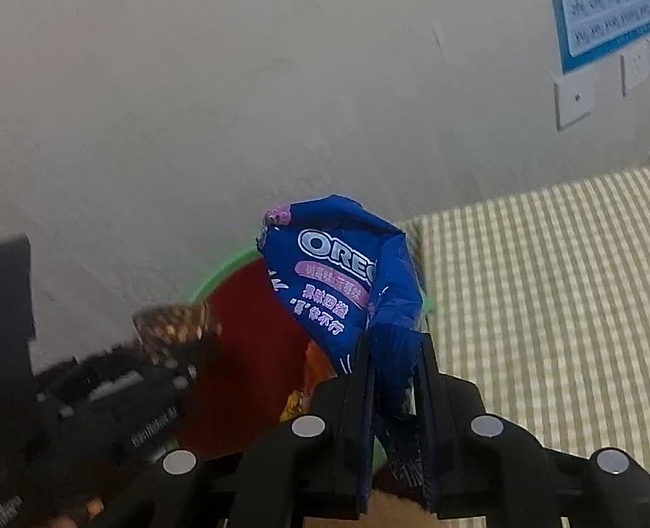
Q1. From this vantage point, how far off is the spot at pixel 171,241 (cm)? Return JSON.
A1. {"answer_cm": 50}

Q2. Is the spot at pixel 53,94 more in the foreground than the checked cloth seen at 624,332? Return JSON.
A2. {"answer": false}

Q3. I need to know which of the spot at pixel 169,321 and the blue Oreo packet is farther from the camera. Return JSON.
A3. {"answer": "spot at pixel 169,321"}

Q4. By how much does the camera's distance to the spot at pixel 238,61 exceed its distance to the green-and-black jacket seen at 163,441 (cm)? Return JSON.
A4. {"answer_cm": null}

